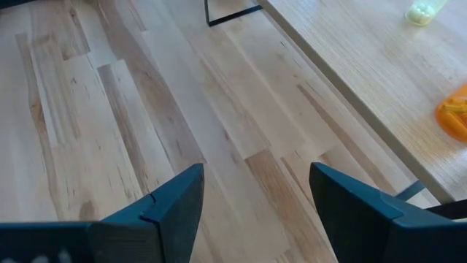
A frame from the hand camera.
left or right to line up w/ the orange bottle at (451, 109)? Tell me briefly. Confirmed: right.
What's the vertical misalignment between the gripper heading and the orange bottle at (451, 109), seen in the wrist cam? Tell me briefly. 11 mm up.
how far till the fingertips are even with the orange bottle at (451, 109)
Tell me briefly. 71 mm.
